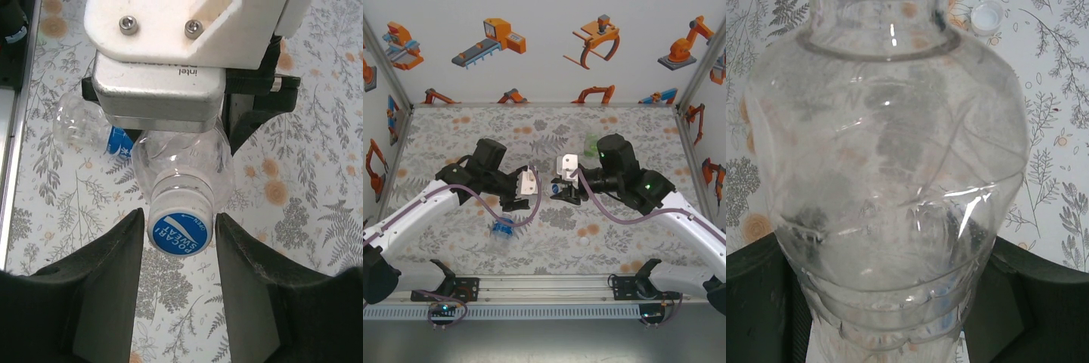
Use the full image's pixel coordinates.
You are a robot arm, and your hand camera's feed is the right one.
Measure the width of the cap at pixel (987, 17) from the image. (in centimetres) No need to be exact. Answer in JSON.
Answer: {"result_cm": 3}
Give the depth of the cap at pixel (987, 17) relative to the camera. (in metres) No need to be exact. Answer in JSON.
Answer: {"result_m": 0.30}
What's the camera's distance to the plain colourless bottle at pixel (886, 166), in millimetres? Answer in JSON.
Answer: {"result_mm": 332}
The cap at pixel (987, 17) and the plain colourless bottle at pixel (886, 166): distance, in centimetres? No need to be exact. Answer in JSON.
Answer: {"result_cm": 18}
